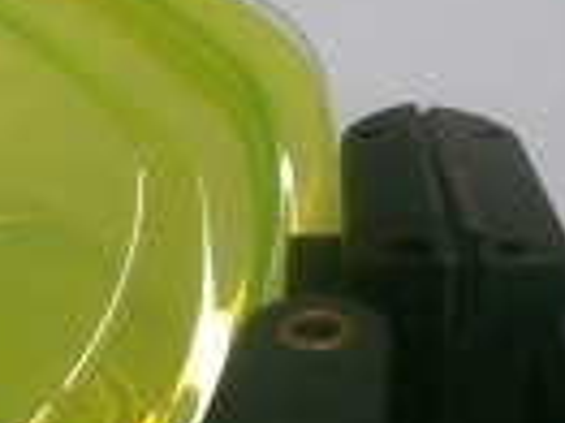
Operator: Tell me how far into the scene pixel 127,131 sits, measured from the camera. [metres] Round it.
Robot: 0.18 m
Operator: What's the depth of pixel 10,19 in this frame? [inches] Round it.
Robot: 7 in
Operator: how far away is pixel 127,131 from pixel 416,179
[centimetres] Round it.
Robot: 9 cm
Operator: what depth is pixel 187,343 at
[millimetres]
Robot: 158 mm
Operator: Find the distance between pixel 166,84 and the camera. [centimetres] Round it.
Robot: 18 cm
